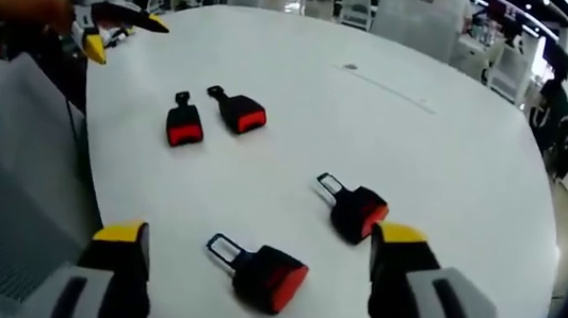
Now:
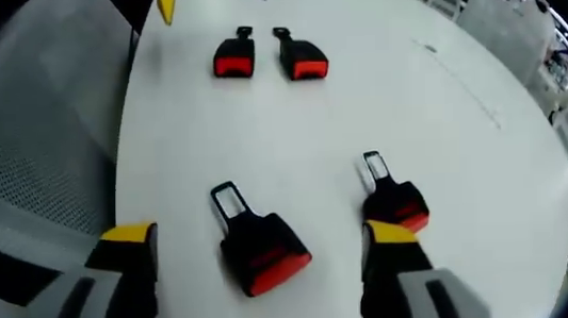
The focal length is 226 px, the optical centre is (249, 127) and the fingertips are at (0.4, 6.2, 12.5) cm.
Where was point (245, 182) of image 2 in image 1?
[230, 229]
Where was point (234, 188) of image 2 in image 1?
[224, 237]
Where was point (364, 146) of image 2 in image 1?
[315, 170]
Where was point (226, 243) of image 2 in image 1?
[236, 280]
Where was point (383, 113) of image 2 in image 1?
[322, 139]
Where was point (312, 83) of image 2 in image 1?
[256, 131]
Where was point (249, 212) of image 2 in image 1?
[244, 251]
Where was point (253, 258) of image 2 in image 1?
[267, 281]
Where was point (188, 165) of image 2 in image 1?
[176, 229]
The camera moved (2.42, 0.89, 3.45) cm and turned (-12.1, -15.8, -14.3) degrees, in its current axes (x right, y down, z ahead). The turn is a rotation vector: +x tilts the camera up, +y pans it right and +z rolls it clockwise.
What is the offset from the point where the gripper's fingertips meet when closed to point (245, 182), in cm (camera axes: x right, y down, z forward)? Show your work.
In image 1: (230, 229)
Lens distortion: too large to triangulate
Depth by eye ≈ 18.7 cm
Right of the camera = (x - centre x) × depth / focal length = (245 - 249) × 18.7 / 226 = -0.3 cm
Down from the camera = (y - centre y) × depth / focal length = (182 - 127) × 18.7 / 226 = 4.6 cm
From the fingertips = (right, down, depth) - fingertips = (-0.3, 4.6, 18.7) - (0.4, 6.2, 12.5) = (-0.7, -1.6, 6.2) cm
Between the fingers? no
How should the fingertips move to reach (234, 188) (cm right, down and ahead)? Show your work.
In image 1: (224, 237)
Lens distortion: too large to triangulate
Depth by eye ≈ 17.3 cm
Right of the camera = (x - centre x) × depth / focal length = (234 - 249) × 17.3 / 226 = -1.1 cm
Down from the camera = (y - centre y) × depth / focal length = (188 - 127) × 17.3 / 226 = 4.7 cm
From the fingertips = (right, down, depth) - fingertips = (-1.1, 4.7, 17.3) - (0.4, 6.2, 12.5) = (-1.5, -1.5, 4.8) cm
Between the fingers? no
